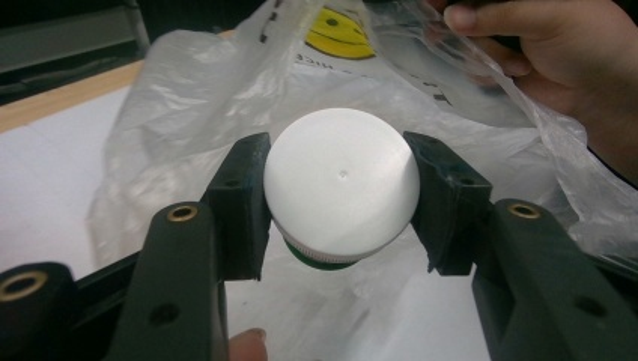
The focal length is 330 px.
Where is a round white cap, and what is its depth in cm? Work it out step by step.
Location: (342, 175)
Edges: (273, 217), (410, 149)
Apparent size = sqrt((410 - 273)^2 + (217 - 149)^2) = 153 px
Actual size: about 4.6 cm
Depth = focal length * actual size / apparent size = 330 * 4.6 / 153 = 9.9 cm
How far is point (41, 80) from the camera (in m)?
1.437
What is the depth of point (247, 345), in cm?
20.3
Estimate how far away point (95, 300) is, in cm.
6.5
